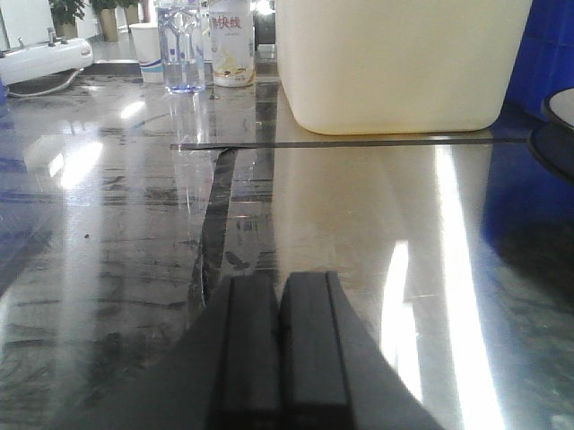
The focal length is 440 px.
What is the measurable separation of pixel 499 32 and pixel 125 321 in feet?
1.283

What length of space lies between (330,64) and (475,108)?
0.153 meters

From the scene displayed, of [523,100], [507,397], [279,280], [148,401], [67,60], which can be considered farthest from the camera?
[67,60]

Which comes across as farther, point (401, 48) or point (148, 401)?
point (401, 48)

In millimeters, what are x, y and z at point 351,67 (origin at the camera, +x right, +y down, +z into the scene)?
(68, -119, 414)

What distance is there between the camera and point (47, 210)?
323mm

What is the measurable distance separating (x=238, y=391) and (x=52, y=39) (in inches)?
28.38

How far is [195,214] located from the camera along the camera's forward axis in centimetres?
31.6

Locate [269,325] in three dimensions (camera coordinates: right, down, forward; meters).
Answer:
(-0.002, 0.025, 0.087)

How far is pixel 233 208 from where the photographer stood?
12.71 inches

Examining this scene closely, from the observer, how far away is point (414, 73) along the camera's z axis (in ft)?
1.379

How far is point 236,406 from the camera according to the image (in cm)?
7.0

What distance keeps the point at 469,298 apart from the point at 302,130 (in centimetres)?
28.2

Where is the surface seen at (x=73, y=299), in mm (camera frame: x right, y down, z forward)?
(-106, 54, 232)

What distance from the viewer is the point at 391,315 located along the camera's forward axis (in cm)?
21.7

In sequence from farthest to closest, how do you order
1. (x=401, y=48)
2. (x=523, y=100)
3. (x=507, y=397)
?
1. (x=523, y=100)
2. (x=401, y=48)
3. (x=507, y=397)

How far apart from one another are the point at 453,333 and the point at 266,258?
0.108m

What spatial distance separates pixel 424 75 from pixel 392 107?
1.60 inches

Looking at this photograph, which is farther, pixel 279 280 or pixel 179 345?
pixel 279 280

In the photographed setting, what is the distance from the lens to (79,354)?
19.8cm

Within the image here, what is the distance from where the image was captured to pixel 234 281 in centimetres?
10.3

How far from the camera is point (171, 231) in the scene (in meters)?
0.295
